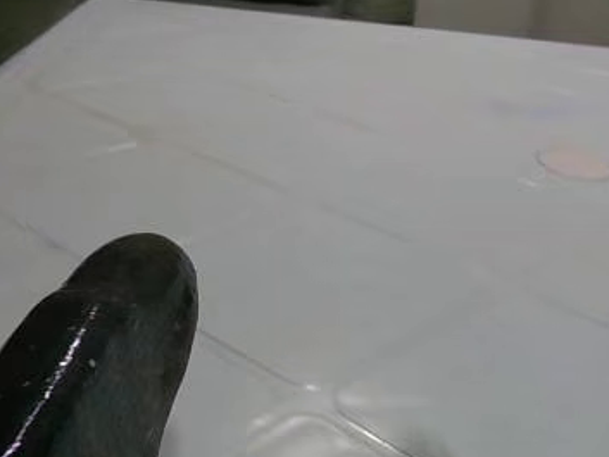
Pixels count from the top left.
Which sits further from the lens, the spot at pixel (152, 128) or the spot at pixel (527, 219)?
the spot at pixel (152, 128)

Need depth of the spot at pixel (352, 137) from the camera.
18.0 inches

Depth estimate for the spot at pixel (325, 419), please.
8.8 inches

